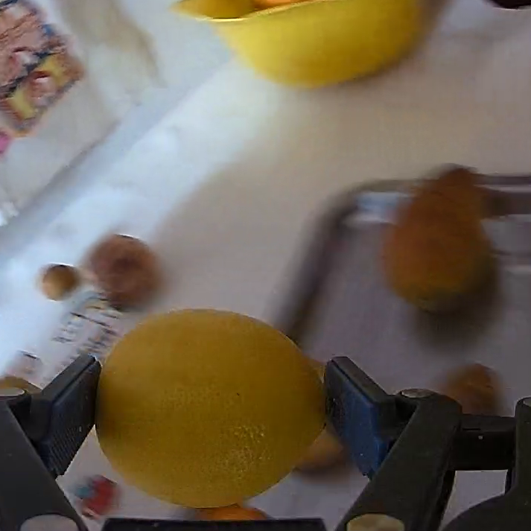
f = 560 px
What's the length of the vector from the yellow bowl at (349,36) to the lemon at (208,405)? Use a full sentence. The segment joining the yellow bowl at (349,36) and the lemon at (208,405) has a length of 32.2 cm.
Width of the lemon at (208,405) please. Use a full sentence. To fit around the lemon at (208,405), the fingers should spread 5.3 cm.
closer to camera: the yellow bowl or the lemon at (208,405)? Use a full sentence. Depth-wise, of the yellow bowl and the lemon at (208,405), the nearer is the lemon.
